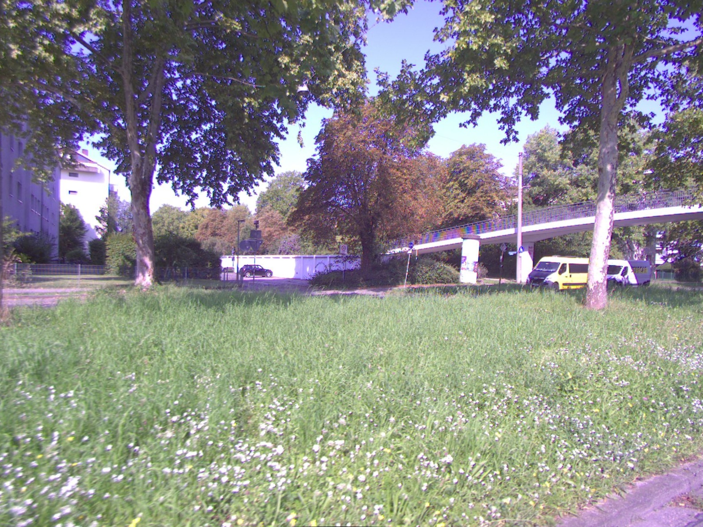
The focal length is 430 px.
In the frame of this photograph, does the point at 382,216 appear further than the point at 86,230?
No

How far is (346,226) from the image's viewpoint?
1171 inches

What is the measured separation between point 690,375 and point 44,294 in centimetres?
1917

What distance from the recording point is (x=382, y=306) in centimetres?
918

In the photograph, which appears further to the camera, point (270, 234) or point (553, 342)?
point (270, 234)

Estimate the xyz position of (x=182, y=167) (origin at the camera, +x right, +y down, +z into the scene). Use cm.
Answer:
(-900, -489, 2290)

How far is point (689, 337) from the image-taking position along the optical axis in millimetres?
6459

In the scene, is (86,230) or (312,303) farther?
(86,230)

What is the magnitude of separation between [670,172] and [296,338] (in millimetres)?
22708

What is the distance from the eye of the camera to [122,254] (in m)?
30.4

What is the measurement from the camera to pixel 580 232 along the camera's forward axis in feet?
148

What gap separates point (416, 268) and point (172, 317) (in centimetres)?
2689

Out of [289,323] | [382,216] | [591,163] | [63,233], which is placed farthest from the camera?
[63,233]

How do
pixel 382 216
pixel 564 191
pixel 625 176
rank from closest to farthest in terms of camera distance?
pixel 382 216 < pixel 625 176 < pixel 564 191

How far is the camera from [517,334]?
5694 millimetres

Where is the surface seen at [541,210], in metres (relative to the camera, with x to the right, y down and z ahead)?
(19.61, -5.33, 45.38)

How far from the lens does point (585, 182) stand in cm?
4830

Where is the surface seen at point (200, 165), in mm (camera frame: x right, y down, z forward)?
(-7959, -4966, 22618)

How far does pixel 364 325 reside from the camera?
6.25m

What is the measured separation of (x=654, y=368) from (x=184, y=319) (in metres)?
5.90

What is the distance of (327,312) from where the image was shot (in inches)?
287

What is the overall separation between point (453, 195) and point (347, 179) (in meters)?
27.4

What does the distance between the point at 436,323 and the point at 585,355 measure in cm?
199
